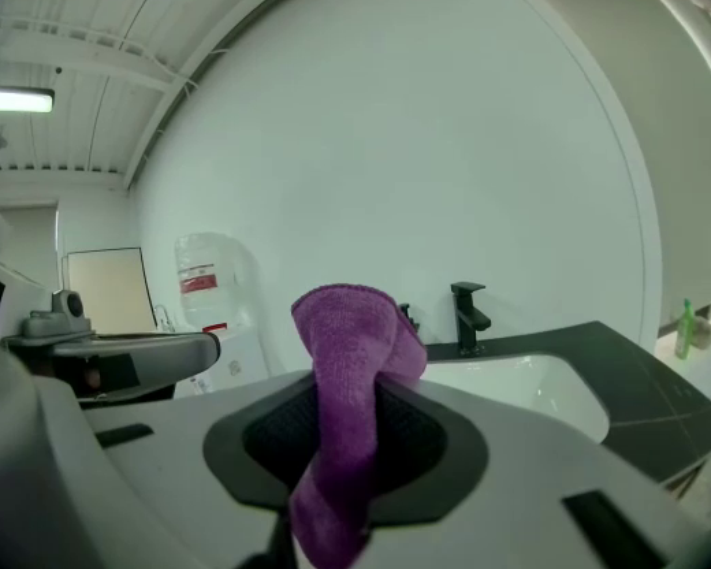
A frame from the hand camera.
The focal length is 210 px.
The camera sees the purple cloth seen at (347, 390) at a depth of 80 millimeters.
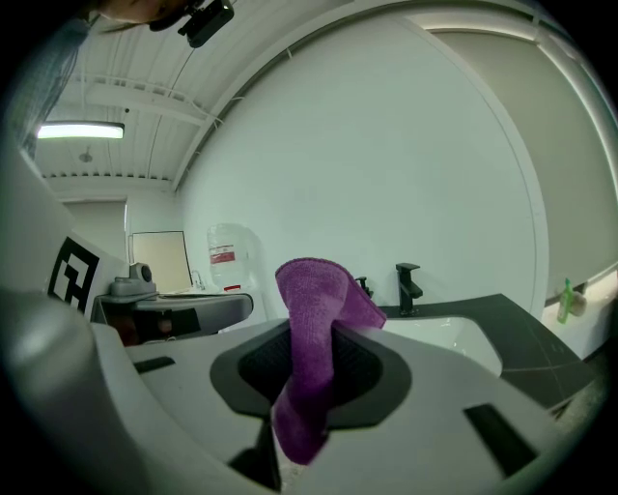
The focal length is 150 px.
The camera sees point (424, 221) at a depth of 480 millimeters.
